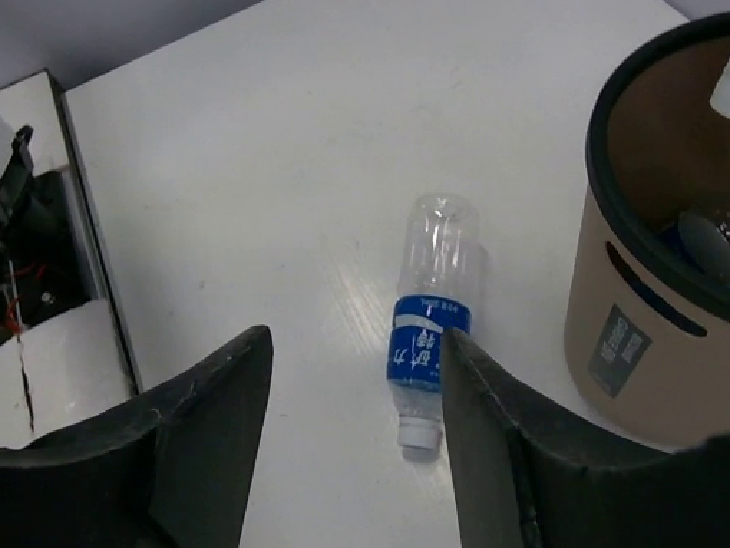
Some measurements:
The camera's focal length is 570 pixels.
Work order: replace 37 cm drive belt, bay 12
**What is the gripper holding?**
Nothing, its fingers are open

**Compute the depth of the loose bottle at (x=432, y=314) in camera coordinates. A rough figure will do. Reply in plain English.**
Estimated at 44 cm.

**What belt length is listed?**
37 cm

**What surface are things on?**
They are on a plain, whitish flat surface with a few scuff marks.

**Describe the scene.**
A clear plastic bottle with a blue label and a white cap lies on a pale surface, near two dark gripper fingers. To the right is a beige bin with a dark rim and some items inside. At the left edge is a white structure with an opening showing black parts and wires.

